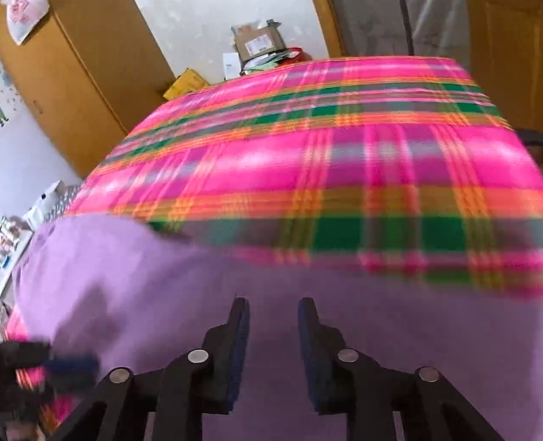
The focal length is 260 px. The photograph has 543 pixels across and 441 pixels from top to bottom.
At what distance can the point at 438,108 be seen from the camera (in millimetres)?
258

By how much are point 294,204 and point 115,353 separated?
20.1 centimetres

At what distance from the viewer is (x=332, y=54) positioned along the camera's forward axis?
113.4 cm

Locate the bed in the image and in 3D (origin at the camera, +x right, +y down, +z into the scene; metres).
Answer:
[362,148], at (0.090, -0.073, 0.246)

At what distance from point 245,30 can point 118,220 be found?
4.087 feet

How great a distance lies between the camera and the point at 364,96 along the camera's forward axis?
0.323 meters

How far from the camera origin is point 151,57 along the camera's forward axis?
1253 mm

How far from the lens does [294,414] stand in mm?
110

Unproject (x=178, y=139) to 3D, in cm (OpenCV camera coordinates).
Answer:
(-15.8, -13.9, 41.8)

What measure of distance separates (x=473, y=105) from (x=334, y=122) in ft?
0.640

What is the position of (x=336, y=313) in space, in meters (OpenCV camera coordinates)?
(0.036, 0.051, 0.136)

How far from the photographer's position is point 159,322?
6.84 inches

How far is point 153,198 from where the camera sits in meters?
0.319

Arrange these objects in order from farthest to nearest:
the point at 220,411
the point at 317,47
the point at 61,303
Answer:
1. the point at 317,47
2. the point at 61,303
3. the point at 220,411

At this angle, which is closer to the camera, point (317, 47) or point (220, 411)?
point (220, 411)

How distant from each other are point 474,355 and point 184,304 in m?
0.188

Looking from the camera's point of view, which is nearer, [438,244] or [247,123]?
[438,244]

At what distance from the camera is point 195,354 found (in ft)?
0.247
